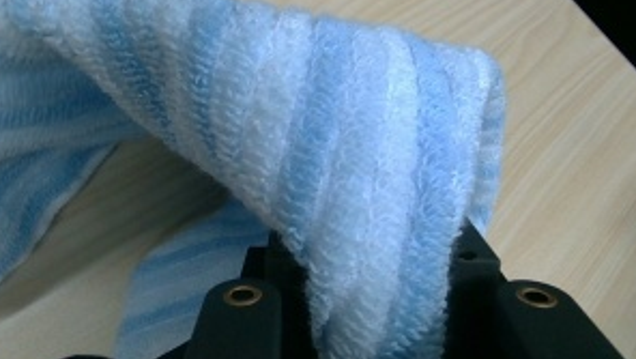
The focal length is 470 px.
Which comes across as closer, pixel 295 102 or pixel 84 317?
pixel 295 102

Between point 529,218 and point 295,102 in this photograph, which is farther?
point 529,218

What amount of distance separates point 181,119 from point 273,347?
0.146 ft

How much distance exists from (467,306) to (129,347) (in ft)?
0.401

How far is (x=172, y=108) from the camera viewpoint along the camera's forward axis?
85 millimetres

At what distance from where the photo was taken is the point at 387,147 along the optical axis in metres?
0.078

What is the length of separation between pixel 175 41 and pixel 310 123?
1.11 inches

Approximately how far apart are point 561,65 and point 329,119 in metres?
0.291

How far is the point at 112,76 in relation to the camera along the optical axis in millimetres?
87

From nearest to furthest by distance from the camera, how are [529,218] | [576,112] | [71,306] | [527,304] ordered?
[527,304], [71,306], [529,218], [576,112]

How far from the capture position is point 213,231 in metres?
0.180

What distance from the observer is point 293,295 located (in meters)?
0.080

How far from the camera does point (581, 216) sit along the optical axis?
10.20 inches

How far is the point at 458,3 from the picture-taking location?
304 mm

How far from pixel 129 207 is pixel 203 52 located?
0.113 m

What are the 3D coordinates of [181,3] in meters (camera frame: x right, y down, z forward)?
(-0.024, -0.031, 0.084)

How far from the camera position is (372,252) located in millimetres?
75

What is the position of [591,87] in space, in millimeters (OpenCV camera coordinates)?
(184, -62, 313)

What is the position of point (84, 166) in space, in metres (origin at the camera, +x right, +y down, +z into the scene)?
(-0.084, -0.005, 0.167)

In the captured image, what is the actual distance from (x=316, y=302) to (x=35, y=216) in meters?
0.117

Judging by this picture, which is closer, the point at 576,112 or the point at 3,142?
the point at 3,142

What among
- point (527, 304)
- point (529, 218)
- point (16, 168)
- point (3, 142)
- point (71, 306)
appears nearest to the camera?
point (527, 304)

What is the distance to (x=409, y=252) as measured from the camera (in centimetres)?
7.6
